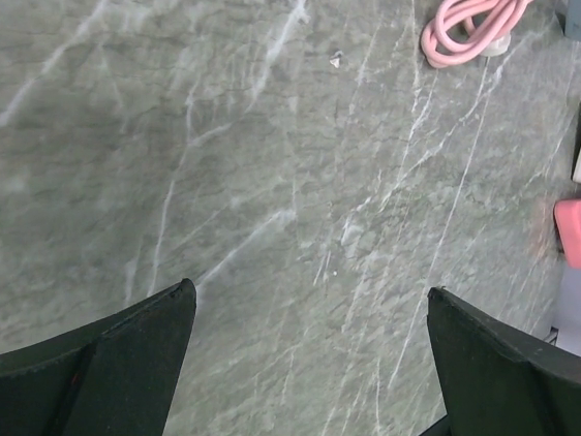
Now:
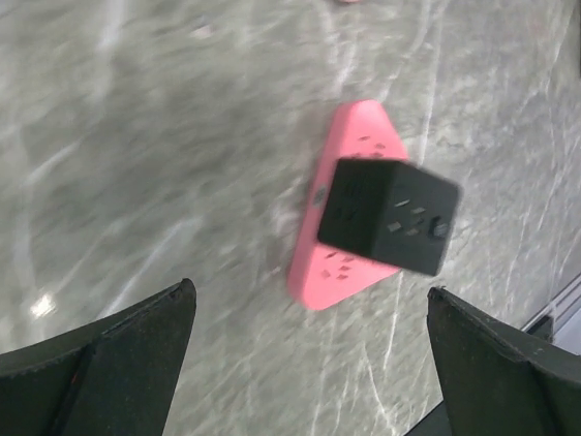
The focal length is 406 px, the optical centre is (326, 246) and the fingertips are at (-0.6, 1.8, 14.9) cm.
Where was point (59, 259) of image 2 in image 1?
[187, 219]
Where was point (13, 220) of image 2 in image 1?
[167, 175]
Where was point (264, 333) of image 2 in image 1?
[311, 328]
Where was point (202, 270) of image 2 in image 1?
[284, 256]
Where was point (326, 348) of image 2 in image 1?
[352, 355]
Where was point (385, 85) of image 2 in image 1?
[441, 138]
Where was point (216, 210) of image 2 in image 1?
[307, 208]
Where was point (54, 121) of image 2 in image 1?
[219, 102]
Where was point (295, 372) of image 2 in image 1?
[324, 371]
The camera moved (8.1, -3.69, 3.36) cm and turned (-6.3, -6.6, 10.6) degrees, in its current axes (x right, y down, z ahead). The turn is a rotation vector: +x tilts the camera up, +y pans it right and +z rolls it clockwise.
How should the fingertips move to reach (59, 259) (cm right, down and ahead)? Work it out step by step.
Match in image 1: (187, 219)
Lens distortion: small
Without the rotation = (187, 219) rotated by (6.3, 6.6, -10.6) degrees = (230, 197)
Parallax in x = 230 - 59 = 171 px
Pixels from centre = 230 - 326 = -96 px
Depth = (focal length * move right - pixels from centre * move ahead) / parallax = (406 * 8.1 - (-96) * 3.36) / 171 = (3288.6 - (-322.56)) / 171 = 3611.16 / 171 = 21.1 cm
Right of the camera: about -14.1 cm
Down from the camera: about 0.7 cm
From the fingertips = (right, down, depth) - fingertips = (-14.1, 0.7, 21.1) - (-0.6, 1.8, 14.9) = (-13.5, -1.1, 6.2) cm
Is that point where the fingertips would close? no
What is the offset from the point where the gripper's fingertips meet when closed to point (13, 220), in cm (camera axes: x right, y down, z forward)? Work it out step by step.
Match in image 1: (167, 175)
Lens distortion: small
Without the rotation = (167, 175) rotated by (6.3, 6.6, -10.6) degrees = (202, 158)
Parallax in x = 202 - 13 = 189 px
Pixels from centre = 202 - 326 = -124 px
Depth = (focal length * move right - pixels from centre * move ahead) / parallax = (406 * 8.1 - (-124) * 3.36) / 189 = (3288.6 - (-416.64)) / 189 = 3705.24 / 189 = 19.6 cm
Right of the camera: about -15.3 cm
Down from the camera: about -1.3 cm
From the fingertips = (right, down, depth) - fingertips = (-15.3, -1.3, 19.6) - (-0.6, 1.8, 14.9) = (-14.7, -3.1, 4.7) cm
Is that point where the fingertips would close? no
